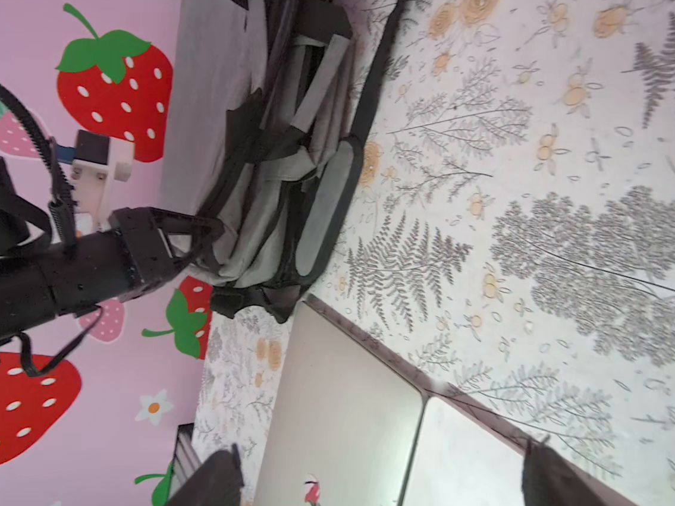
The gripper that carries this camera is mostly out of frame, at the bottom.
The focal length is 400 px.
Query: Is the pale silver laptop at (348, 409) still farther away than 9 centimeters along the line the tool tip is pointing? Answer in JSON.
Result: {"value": true}
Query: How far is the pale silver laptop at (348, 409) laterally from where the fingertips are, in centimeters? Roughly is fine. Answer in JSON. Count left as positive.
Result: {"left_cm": 3}
